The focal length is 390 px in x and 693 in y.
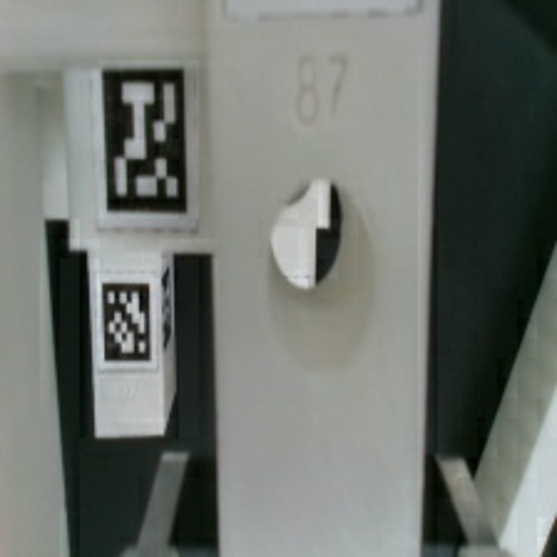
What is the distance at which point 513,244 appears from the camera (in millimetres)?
202

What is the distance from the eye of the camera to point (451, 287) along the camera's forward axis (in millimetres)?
204

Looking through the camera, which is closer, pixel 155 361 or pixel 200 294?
pixel 155 361

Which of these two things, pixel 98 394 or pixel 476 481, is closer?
pixel 98 394

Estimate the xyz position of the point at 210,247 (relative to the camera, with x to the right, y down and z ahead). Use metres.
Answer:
(-0.020, -0.004, 0.106)

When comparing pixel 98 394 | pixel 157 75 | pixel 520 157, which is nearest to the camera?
pixel 157 75

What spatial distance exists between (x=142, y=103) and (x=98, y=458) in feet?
0.495

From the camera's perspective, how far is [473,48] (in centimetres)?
19.1

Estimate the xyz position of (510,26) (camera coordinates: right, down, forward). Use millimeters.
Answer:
(110, -67, 190)

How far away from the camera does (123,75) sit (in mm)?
102

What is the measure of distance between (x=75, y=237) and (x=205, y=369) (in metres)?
0.110

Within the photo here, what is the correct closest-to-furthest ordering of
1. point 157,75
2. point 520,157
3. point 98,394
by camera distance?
1. point 157,75
2. point 98,394
3. point 520,157

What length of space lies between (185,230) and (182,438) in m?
0.125

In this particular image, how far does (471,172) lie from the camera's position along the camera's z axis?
197 millimetres

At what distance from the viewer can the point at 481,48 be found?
19.1 centimetres

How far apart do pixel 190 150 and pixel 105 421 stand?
107 mm

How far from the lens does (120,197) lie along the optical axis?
10.5 cm

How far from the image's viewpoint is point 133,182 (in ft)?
0.342

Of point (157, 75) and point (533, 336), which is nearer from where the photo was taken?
point (157, 75)

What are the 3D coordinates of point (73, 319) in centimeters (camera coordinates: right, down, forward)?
(-10.8, 1.3, 20.3)

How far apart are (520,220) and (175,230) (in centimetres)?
17.8

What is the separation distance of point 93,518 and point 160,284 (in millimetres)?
97

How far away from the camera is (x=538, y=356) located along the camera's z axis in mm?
193
